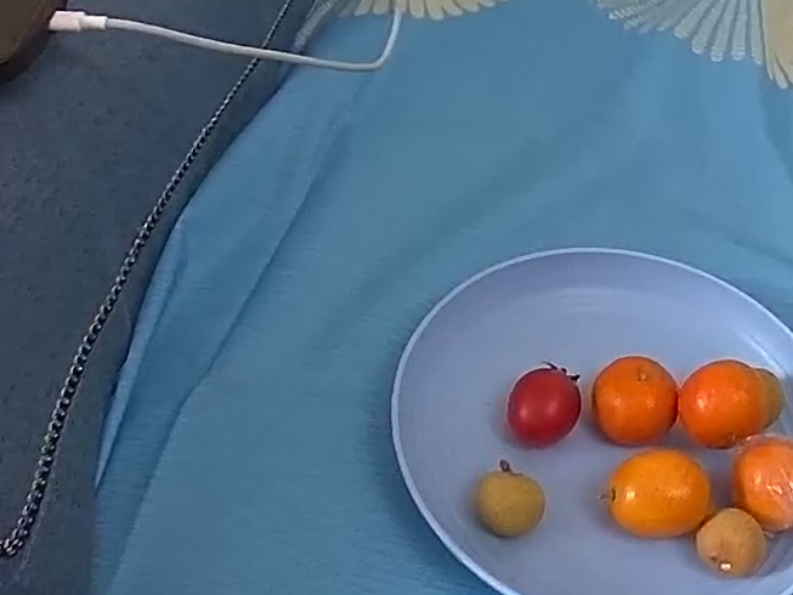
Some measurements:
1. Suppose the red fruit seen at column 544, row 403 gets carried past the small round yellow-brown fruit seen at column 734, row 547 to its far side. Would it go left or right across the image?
right
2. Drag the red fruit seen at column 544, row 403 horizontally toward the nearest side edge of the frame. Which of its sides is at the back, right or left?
left
